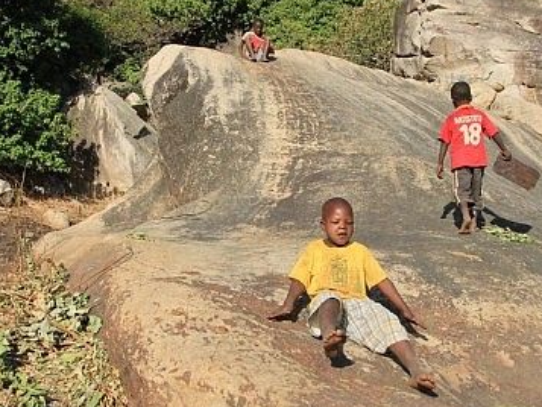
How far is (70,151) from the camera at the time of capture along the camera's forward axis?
15.6 metres

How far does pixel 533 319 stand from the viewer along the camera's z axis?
191 inches

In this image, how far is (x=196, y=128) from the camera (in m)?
8.31

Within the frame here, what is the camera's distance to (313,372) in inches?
151

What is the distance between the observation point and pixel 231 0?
2123 cm

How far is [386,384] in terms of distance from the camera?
3.87m

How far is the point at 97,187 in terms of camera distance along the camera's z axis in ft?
50.8

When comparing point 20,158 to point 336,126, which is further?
point 20,158

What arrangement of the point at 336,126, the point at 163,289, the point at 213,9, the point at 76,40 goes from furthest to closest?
the point at 213,9, the point at 76,40, the point at 336,126, the point at 163,289

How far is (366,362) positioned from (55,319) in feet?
6.40

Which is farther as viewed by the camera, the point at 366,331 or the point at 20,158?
the point at 20,158

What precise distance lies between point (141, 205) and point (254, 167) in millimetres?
1461

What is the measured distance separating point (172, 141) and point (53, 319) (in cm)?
400

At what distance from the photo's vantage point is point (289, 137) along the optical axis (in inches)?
315

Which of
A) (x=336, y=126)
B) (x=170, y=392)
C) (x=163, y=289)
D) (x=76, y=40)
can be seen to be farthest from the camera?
(x=76, y=40)

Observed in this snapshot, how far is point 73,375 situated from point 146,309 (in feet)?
1.78

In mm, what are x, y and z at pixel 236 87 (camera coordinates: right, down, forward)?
(-402, -1338, 8725)

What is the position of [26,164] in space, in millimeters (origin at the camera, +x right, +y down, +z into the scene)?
(-4472, -709, 13913)

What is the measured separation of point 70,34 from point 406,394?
14.9 meters

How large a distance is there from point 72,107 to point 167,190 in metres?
8.72

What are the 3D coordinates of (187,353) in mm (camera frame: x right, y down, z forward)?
(-425, 762, 3885)

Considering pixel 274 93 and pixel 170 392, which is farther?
pixel 274 93

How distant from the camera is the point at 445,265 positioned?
531cm
